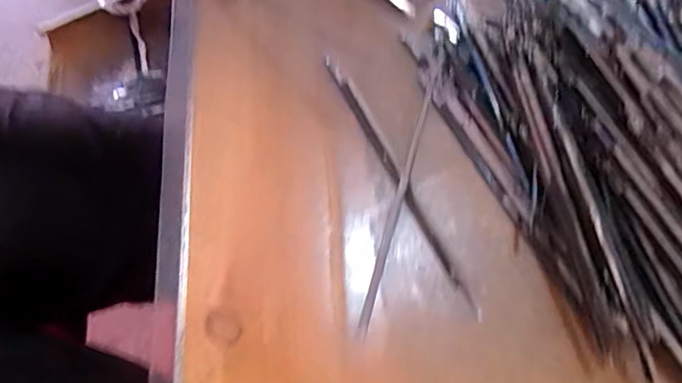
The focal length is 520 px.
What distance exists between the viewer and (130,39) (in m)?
1.069

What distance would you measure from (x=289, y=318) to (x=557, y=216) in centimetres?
15.6

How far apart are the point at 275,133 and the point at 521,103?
15.1 cm

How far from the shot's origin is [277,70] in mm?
347

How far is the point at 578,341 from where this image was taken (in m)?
0.280

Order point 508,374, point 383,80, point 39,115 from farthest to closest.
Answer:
1. point 39,115
2. point 383,80
3. point 508,374

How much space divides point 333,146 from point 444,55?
0.092 meters

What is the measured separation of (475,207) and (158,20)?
0.925 metres

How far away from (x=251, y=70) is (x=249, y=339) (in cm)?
17.9

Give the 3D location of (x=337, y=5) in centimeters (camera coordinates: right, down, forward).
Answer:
(-0.3, -13.1, 36.6)

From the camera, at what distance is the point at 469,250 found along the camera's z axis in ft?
0.968

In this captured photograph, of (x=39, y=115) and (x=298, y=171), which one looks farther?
(x=39, y=115)

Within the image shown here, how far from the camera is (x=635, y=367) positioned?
270 mm

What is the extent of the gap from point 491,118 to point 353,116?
0.084 m

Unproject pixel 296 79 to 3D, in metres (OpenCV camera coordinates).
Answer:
(-0.030, -0.074, 0.344)

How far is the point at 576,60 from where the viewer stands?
0.279 metres

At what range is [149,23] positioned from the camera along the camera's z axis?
3.439 ft

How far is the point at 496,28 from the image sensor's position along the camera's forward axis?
35.5 centimetres

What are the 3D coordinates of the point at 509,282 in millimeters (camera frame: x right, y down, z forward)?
(93, 50, 288)

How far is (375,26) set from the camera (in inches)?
14.18

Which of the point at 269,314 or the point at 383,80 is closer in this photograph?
the point at 269,314

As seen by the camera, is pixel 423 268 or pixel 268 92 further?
pixel 268 92

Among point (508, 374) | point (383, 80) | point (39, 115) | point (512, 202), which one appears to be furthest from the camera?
point (39, 115)
